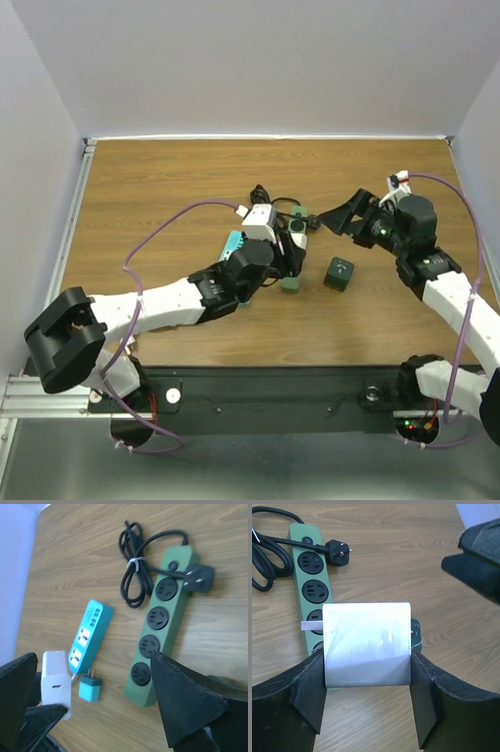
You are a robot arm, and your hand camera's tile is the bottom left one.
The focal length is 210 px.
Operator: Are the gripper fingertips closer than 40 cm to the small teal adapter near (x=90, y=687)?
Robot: yep
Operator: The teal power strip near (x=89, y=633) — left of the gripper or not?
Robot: yep
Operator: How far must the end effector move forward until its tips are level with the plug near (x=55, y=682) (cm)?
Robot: About 0.7 cm.
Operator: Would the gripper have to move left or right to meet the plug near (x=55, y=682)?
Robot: The answer is left.
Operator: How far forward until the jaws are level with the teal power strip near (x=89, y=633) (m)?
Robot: I'd say 0.179 m.
